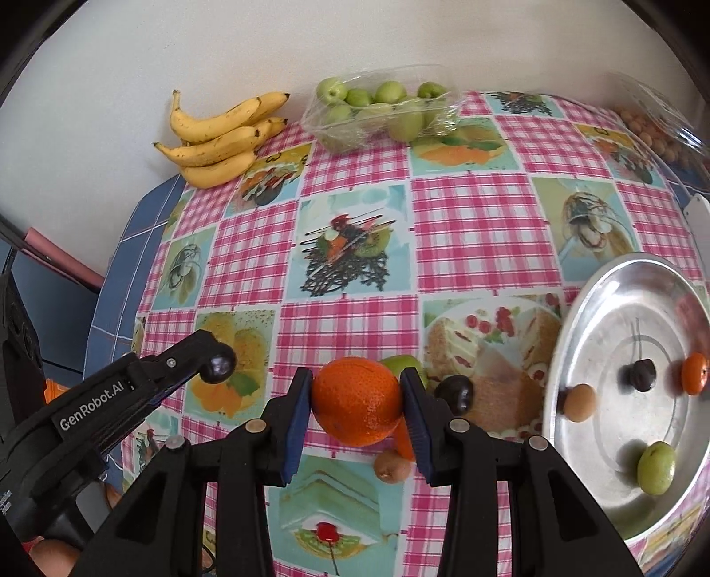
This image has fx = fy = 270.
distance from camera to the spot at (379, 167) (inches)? roughly 10.7 inches
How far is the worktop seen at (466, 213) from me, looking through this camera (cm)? roughly 22.2 centimeters
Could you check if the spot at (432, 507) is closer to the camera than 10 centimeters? no
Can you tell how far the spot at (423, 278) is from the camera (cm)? roughly 21.6 centimeters
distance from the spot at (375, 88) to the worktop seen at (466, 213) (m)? roughly 0.241 meters
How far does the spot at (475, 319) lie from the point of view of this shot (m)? roughly 0.191 meters
